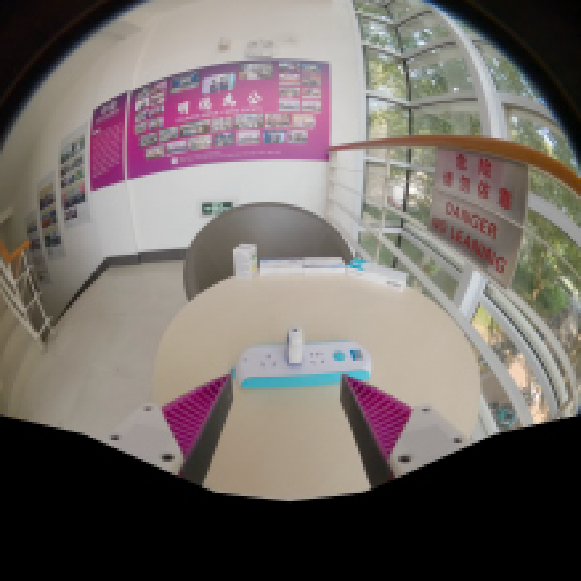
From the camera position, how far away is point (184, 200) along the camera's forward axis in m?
2.157

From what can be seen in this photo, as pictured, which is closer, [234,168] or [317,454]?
[317,454]

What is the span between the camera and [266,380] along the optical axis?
0.290 metres

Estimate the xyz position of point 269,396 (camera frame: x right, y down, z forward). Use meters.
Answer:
(-0.028, 0.142, 0.287)

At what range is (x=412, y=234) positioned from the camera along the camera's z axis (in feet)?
7.722

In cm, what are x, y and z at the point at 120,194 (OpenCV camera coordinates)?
(-197.4, -111.4, 197.0)

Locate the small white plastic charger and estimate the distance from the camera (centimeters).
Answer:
(295, 340), 27.8 centimeters

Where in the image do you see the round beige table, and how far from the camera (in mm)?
[205,340], 372 mm

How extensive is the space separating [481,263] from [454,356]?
29.5cm

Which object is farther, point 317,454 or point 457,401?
point 457,401

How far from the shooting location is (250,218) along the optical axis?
1.141 metres

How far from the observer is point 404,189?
2270 mm

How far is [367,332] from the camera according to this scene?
40.0 centimetres

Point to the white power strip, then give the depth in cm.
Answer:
[301,362], 30.0 cm

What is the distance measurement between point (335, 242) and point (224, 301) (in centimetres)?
80.6

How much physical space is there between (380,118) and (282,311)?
2568 mm

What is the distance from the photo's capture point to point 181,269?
7.635 feet

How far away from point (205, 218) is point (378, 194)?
1906 mm

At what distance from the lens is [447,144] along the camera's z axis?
0.463 metres
